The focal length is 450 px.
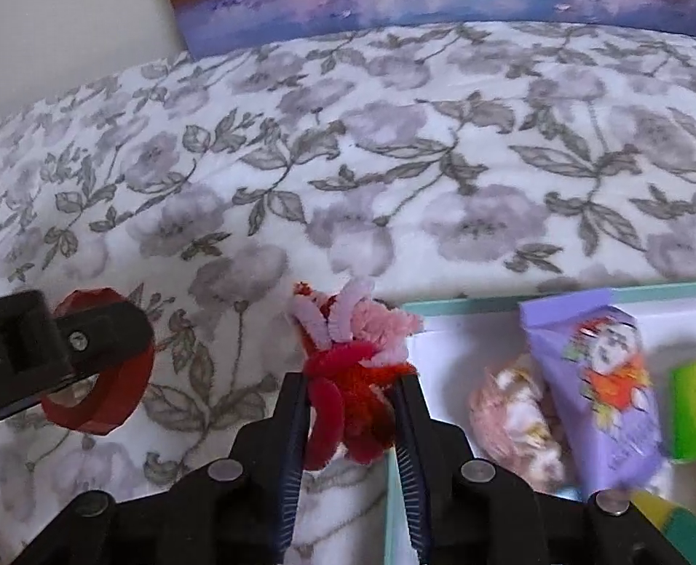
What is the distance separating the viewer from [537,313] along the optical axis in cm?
16.5

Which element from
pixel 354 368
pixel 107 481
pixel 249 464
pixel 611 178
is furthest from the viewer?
pixel 611 178

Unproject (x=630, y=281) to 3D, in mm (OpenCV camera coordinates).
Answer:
(167, 1, 227)

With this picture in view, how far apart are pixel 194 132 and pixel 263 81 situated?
3.29 inches

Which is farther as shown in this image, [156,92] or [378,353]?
[156,92]

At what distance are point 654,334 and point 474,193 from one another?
14.4cm

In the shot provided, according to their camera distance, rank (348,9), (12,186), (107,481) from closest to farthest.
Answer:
(107,481) < (348,9) < (12,186)

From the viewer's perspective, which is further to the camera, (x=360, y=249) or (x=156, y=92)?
(x=156, y=92)

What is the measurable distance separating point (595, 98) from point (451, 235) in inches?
7.05

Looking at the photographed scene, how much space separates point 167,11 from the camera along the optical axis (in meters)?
0.45

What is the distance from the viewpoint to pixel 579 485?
0.500 feet

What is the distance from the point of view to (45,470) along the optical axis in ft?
0.78

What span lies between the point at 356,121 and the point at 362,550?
27.8 centimetres

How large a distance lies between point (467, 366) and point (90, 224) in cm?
32.9

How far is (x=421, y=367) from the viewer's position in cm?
22.8

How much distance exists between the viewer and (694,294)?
0.626 feet

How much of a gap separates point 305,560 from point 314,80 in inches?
14.66

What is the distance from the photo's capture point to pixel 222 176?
31.5cm

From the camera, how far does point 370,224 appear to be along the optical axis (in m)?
0.28

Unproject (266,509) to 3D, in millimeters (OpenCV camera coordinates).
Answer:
(-14, 40, 70)

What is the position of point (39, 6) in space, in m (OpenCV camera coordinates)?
(-0.426, -0.376, 0.419)

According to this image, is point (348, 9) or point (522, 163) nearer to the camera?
point (522, 163)

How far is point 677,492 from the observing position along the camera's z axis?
0.16m
